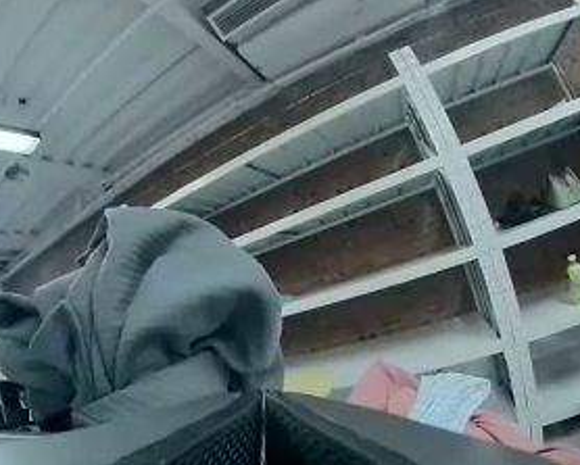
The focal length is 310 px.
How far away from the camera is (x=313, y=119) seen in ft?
5.19

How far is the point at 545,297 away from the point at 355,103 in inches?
58.45

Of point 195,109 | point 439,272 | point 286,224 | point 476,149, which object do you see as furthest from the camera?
point 195,109

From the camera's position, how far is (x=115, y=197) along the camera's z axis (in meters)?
3.11

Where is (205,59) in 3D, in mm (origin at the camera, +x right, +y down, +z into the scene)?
(-642, -1356, 2231)

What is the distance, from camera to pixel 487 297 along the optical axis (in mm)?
1745

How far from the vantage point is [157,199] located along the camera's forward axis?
288.1 centimetres

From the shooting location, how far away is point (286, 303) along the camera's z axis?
1.67 m

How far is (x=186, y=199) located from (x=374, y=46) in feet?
5.72

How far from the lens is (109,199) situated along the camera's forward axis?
3.03 meters

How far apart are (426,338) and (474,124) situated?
1407mm

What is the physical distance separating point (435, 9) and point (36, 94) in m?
2.90

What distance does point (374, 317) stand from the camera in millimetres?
2109

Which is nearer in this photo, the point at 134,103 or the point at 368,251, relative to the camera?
the point at 368,251

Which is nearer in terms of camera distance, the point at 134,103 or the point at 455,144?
the point at 455,144

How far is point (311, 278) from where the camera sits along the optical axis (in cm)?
227.5

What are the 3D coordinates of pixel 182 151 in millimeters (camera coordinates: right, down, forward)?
(-988, -761, 2773)

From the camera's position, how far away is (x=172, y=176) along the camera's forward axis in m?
2.82

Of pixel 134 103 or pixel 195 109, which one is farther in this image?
pixel 195 109

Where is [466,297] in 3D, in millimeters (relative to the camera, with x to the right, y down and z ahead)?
(1135, 408, 1874)

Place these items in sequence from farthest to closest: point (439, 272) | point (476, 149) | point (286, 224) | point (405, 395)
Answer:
1. point (439, 272)
2. point (286, 224)
3. point (476, 149)
4. point (405, 395)

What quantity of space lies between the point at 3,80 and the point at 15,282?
4258 millimetres

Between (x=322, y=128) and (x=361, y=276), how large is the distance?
3.422ft
